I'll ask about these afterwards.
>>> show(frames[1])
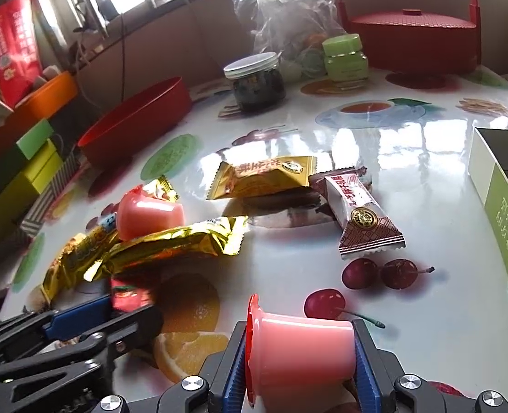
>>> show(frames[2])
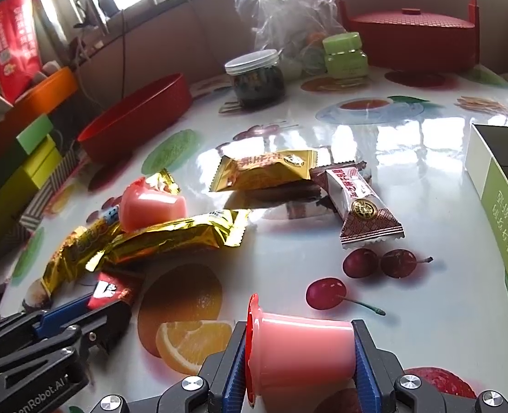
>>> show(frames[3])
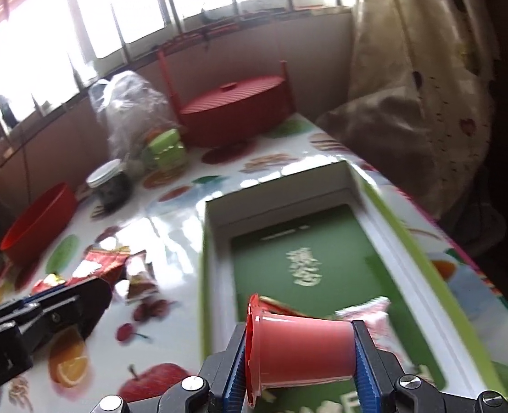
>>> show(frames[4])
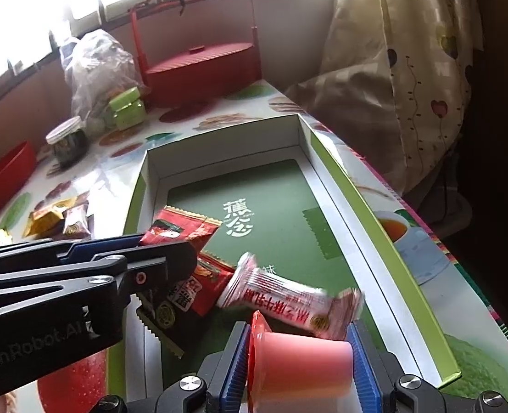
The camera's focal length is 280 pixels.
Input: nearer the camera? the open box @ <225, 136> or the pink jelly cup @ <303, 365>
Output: The pink jelly cup.
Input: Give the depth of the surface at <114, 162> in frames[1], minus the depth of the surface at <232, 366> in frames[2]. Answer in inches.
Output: 12.5 inches.
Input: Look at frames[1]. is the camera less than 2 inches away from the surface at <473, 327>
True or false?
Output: False.
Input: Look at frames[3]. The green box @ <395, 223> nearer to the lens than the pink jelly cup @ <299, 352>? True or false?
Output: False.
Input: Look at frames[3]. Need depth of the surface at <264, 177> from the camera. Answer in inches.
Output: ~14.0 inches.
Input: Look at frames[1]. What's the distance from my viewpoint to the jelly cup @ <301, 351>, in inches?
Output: ~3.4 inches.
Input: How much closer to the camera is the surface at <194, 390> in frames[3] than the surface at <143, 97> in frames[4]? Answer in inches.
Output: 16.6 inches.
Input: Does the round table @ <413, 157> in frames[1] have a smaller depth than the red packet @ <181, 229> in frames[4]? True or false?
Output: False.
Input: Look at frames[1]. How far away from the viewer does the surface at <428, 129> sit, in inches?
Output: ~8.2 inches.
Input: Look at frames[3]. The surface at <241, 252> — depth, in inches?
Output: ~9.9 inches.
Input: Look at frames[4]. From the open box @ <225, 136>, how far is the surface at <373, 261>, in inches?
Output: ~6.9 inches.
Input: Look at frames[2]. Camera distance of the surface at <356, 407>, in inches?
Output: ~3.5 inches.
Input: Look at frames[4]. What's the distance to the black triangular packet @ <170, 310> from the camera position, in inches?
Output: ~5.2 inches.
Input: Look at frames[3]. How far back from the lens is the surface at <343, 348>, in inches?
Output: ~3.5 inches.
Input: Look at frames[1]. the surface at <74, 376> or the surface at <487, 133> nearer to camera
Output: The surface at <74, 376>.
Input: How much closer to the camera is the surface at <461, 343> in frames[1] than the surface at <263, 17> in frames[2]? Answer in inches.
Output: 10.5 inches.
